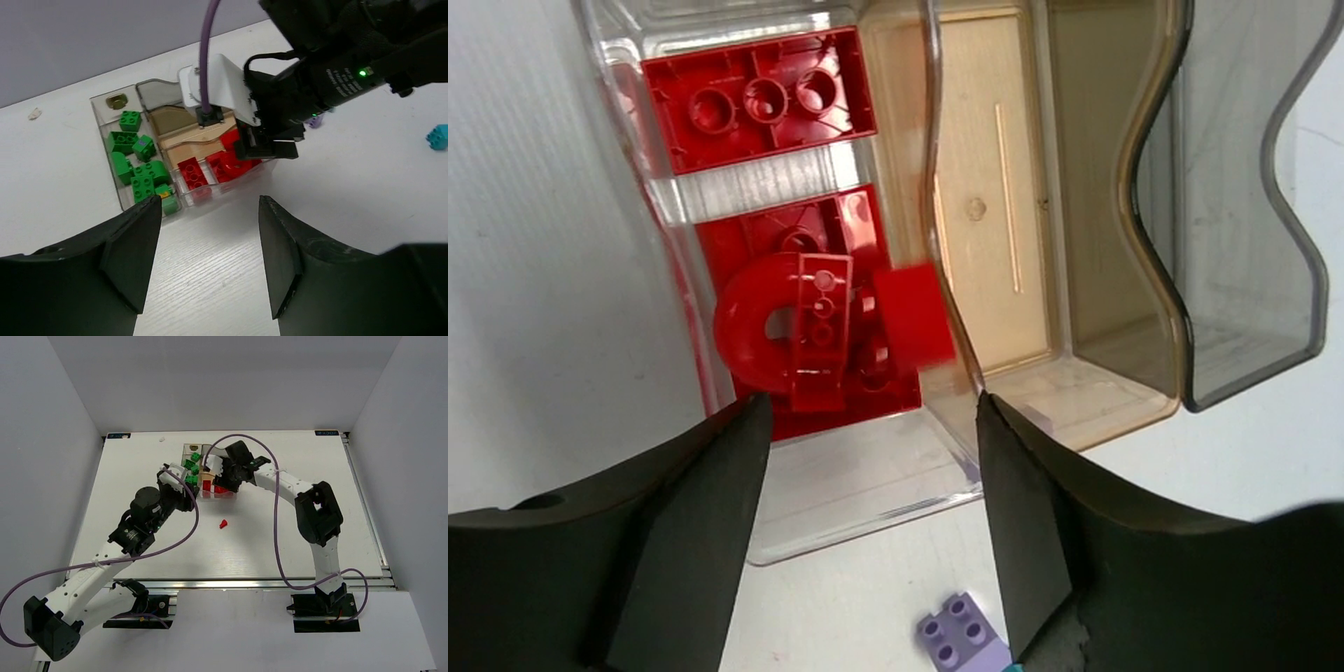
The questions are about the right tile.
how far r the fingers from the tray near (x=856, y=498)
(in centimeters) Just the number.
4.5
